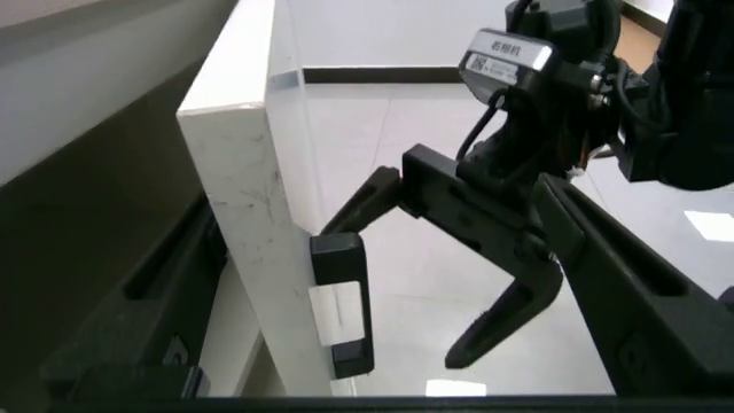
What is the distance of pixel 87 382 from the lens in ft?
0.204

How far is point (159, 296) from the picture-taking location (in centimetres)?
7.8

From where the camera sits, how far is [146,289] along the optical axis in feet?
0.266

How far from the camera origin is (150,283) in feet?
0.271

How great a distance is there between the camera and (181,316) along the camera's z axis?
8.1 cm

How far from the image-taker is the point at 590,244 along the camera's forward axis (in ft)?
0.320

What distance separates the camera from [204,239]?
9.9 centimetres

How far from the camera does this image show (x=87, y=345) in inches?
2.71

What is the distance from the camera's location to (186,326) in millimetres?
83
